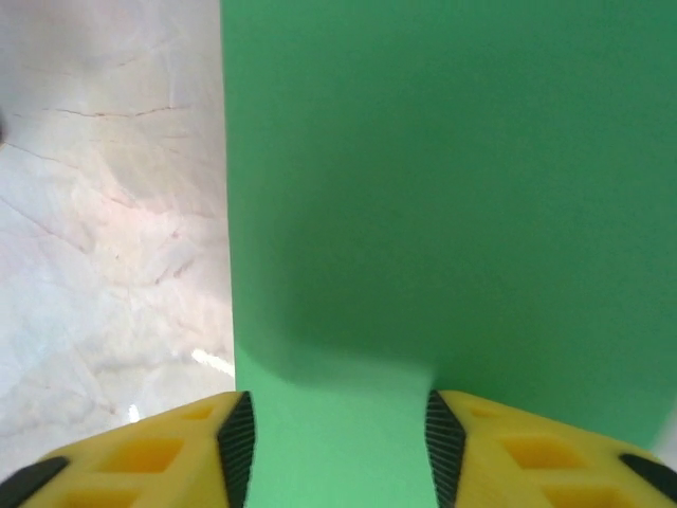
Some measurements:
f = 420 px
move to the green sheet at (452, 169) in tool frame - 2.2 cm right, 5.1 cm up, 1.4 cm forward
